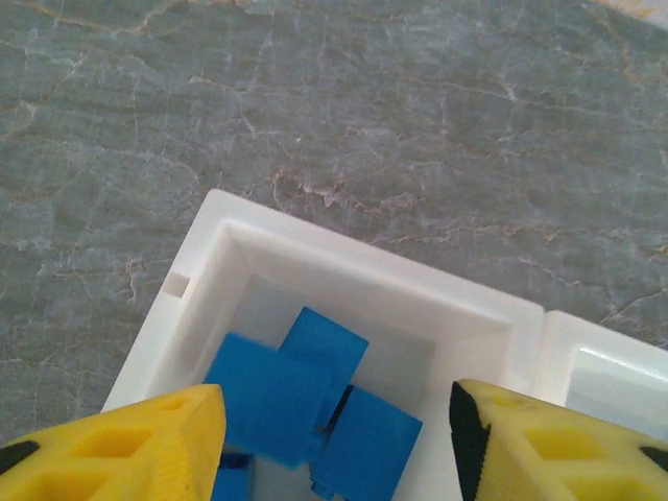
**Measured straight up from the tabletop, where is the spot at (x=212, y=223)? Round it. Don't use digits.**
Eight centimetres

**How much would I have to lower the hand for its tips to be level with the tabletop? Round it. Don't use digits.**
Eleven centimetres

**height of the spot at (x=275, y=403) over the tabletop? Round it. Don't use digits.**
Six centimetres

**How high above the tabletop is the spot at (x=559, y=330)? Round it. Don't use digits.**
Eight centimetres

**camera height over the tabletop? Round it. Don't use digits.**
Twenty-one centimetres

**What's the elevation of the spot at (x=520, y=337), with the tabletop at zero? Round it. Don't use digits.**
Eight centimetres

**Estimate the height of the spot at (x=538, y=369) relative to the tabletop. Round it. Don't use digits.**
Eight centimetres

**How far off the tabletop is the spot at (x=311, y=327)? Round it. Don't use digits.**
Four centimetres

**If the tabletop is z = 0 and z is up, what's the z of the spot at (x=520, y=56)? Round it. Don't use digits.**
Zero centimetres

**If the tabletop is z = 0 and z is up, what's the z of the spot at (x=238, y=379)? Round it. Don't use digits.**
Six centimetres

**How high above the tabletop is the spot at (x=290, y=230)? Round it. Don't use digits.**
Eight centimetres

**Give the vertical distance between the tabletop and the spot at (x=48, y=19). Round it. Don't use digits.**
Zero centimetres

